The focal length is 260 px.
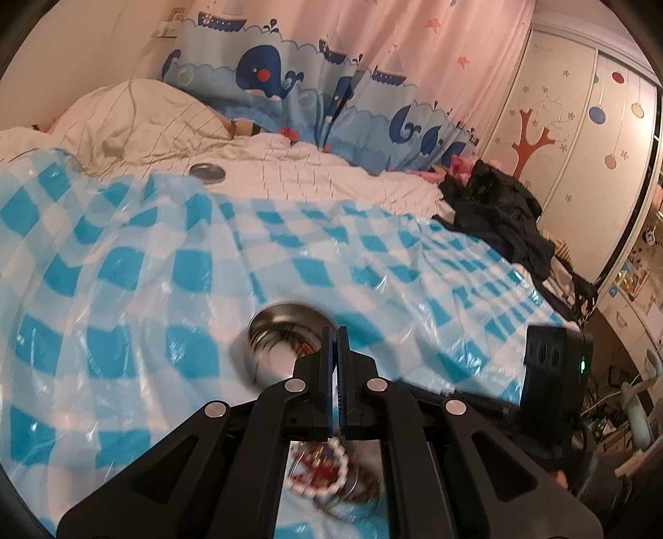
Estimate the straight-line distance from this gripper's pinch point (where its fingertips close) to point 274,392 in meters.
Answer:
0.059

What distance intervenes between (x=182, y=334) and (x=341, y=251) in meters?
0.306

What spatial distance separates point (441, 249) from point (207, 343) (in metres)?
0.676

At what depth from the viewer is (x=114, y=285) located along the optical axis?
0.684 ft

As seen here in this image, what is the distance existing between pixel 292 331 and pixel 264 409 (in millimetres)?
224

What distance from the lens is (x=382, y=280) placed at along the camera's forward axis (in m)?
0.434

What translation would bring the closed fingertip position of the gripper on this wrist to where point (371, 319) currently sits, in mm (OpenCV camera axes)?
(56, 30, 199)

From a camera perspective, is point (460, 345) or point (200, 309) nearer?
point (200, 309)

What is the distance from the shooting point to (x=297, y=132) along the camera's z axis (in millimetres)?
952

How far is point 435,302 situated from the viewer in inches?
17.32

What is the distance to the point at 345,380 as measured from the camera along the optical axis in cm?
8.4

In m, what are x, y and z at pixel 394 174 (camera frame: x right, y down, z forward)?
(0.299, -0.438, 1.092)

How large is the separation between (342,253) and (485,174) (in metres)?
0.949

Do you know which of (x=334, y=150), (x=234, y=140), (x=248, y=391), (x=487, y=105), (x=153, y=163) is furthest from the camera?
(x=487, y=105)

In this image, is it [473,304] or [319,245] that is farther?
[473,304]

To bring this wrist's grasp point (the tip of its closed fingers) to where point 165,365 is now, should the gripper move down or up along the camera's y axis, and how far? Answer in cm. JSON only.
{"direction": "down", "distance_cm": 5.2}

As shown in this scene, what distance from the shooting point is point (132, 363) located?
0.179 metres

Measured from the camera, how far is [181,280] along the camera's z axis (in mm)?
261

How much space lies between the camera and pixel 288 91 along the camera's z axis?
32.82 inches

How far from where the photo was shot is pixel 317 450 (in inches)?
7.36

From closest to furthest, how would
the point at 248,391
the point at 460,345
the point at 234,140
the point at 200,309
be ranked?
the point at 248,391 < the point at 200,309 < the point at 460,345 < the point at 234,140

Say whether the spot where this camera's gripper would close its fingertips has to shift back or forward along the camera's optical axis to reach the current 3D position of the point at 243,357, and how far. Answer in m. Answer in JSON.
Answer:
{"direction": "forward", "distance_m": 0.123}

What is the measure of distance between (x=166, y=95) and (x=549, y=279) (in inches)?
67.98

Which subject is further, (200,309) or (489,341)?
(489,341)

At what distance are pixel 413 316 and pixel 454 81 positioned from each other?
1.326 m

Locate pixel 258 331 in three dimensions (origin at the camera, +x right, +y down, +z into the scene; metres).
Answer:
(-0.075, 0.066, 0.259)

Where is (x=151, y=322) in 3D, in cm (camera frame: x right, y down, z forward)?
(-17.6, 5.2, 20.3)
